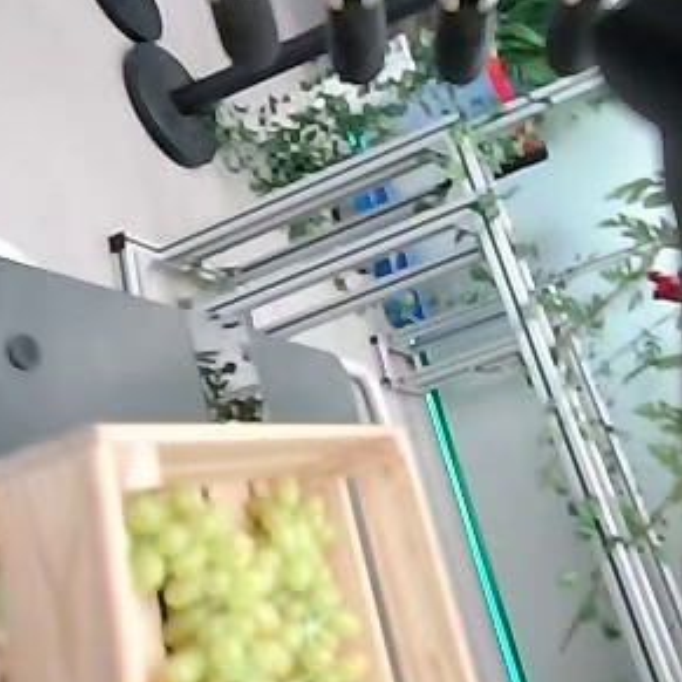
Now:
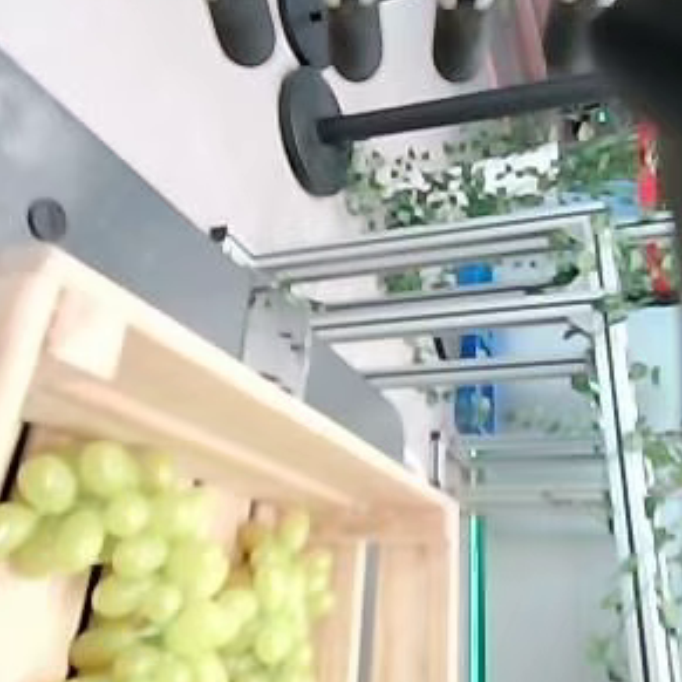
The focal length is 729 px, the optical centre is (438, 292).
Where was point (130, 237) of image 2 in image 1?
[84, 332]
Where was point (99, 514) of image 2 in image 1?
[153, 546]
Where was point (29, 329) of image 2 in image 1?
[102, 482]
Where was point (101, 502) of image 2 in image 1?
[151, 537]
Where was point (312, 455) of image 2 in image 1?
[285, 451]
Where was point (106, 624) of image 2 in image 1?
[182, 612]
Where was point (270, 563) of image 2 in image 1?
[278, 523]
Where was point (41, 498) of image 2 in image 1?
hidden
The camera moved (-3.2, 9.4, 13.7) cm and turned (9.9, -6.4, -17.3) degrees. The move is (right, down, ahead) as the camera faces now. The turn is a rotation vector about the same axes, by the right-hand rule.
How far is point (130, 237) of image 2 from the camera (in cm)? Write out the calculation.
Match in image 1: (84, 332)
Lens distortion: small
With the camera's turn undone = (84, 332) rotated by (-9.9, 6.4, 17.3) degrees = (161, 361)
Shift in y = 361 - 237 = 124 px
Pixels from centre = 361 - 292 = 69 px
Depth = (focal length * move down - pixels from centre * move ahead) / shift = (729 * 9.4 - 69 * 13.7) / 124 = (6852.6 - 945.3) / 124 = 5907.3 / 124 = 47.6 cm
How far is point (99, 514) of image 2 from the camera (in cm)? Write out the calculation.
Match in image 1: (153, 546)
Lens distortion: small
With the camera's turn undone = (153, 546) rotated by (-9.9, 6.4, 17.3) degrees = (145, 591)
Shift in y = 591 - 514 = 77 px
Pixels from centre = 591 - 292 = 299 px
Depth = (focal length * move down - pixels from centre * move ahead) / shift = (729 * 9.4 - 299 * 13.7) / 77 = (6852.6 - 4096.3) / 77 = 2756.3 / 77 = 35.8 cm
